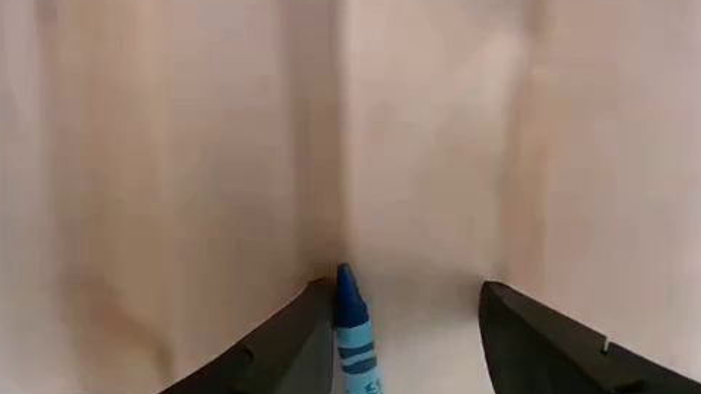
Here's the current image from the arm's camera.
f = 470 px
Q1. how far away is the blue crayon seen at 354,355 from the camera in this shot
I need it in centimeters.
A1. 10.6 cm or so.

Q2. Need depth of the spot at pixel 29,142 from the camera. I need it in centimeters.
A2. It's roughly 11.0 cm from the lens.

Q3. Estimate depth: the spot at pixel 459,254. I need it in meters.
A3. About 0.108 m.

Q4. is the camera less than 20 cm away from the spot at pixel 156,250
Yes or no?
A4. Yes.

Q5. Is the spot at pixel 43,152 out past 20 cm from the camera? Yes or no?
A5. No.

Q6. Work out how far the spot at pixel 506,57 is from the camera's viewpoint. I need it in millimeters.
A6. Somewhere near 101 mm.

